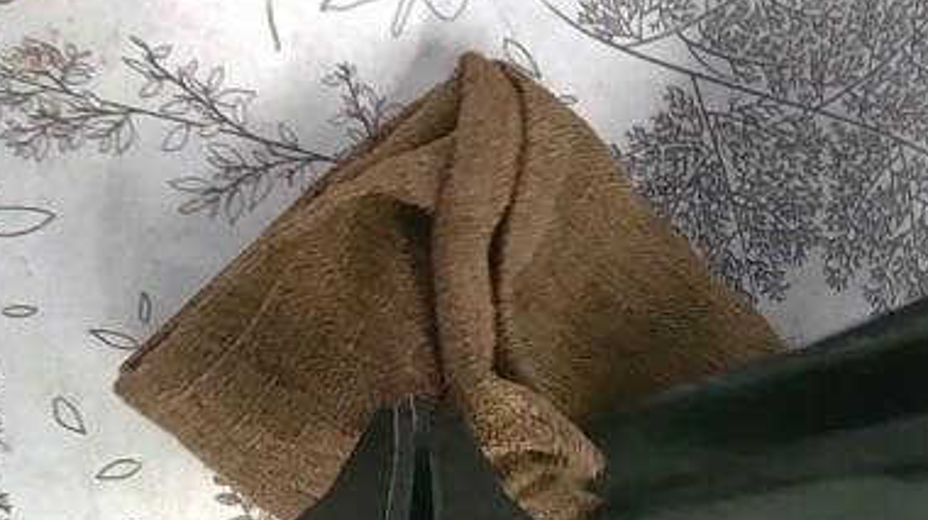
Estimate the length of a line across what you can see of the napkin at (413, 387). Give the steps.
Actual size ≈ 7.9 cm
Endpoints: (273, 514), (633, 188)
Size in pixels = sqrt((633 - 273)^2 + (514 - 188)^2) = 486 px
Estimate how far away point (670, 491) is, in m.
0.147
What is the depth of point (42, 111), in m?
0.157
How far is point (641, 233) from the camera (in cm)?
17.6
